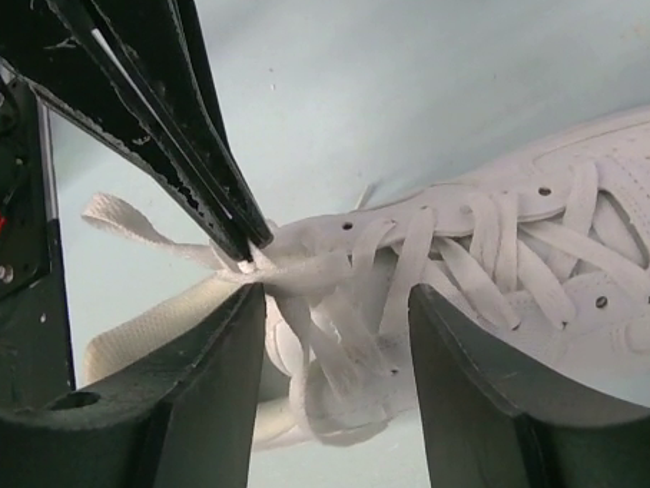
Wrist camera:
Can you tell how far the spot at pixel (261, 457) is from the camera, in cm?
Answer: approx. 30.0 cm
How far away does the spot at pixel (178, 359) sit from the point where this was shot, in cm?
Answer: approx. 9.4 cm
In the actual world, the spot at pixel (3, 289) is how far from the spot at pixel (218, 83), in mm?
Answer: approx. 242 mm
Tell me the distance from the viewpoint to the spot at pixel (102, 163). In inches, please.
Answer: approx. 16.9 in
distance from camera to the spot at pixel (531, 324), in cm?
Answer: approx. 16.0 cm
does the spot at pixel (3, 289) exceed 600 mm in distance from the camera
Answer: no
